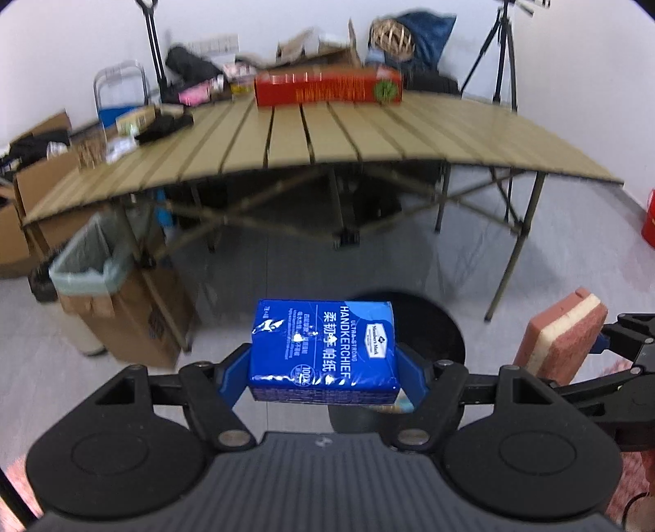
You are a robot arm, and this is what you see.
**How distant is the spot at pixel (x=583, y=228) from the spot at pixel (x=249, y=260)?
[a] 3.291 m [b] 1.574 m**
b

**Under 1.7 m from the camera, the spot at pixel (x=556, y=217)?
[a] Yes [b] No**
a

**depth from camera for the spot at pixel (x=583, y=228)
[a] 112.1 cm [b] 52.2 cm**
a

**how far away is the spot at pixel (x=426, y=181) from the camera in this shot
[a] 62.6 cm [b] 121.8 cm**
b

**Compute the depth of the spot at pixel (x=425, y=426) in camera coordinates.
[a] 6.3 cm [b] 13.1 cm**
a

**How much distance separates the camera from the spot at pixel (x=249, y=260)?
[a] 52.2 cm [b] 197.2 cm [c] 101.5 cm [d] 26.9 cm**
c

